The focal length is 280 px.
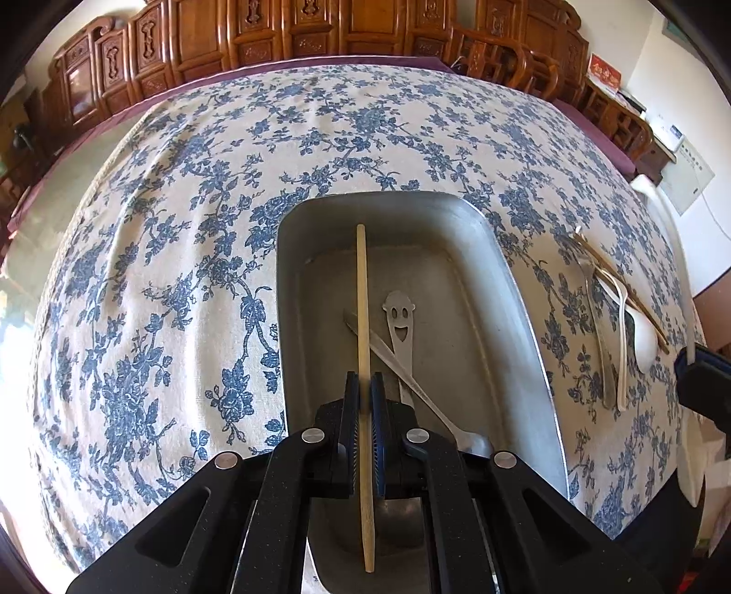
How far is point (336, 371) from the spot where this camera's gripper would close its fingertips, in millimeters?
36

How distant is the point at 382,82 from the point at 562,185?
0.34 metres

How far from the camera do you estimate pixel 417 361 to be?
6.64 inches

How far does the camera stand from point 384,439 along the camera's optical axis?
0.08 m

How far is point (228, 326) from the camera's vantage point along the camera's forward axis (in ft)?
0.56

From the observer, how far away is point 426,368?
0.17 meters

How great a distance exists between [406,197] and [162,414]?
210 mm

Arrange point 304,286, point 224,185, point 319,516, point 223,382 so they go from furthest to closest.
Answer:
point 224,185 → point 304,286 → point 223,382 → point 319,516

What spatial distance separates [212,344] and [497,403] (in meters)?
0.19

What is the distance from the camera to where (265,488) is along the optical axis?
0.186 feet

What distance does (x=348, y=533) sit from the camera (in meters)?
0.12

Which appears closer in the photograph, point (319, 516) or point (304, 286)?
point (319, 516)

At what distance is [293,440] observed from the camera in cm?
7.6

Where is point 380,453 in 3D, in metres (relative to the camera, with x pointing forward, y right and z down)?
(0.074, 0.005, 0.042)

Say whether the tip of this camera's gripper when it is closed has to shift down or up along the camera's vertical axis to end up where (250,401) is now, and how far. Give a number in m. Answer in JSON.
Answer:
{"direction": "down", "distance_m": 0.019}

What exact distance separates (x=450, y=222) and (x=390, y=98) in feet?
0.99

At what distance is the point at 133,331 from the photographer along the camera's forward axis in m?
0.16

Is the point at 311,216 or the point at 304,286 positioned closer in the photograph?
the point at 311,216

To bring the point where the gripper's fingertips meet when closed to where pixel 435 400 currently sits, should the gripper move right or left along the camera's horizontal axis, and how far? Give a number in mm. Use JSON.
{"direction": "right", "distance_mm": 42}

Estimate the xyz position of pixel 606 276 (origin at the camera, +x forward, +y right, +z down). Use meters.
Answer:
(0.206, 0.244, -0.035)

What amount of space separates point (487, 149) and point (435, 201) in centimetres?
21.2

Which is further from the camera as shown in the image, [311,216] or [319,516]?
[311,216]

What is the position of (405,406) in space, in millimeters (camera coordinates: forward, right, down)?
(95, 14, 34)

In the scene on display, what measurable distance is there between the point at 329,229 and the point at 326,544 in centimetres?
19.0

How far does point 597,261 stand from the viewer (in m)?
0.22

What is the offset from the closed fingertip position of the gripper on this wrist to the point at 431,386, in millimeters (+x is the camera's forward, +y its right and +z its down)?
(32, 40, 11)

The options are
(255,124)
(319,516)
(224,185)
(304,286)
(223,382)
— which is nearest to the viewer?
(319,516)
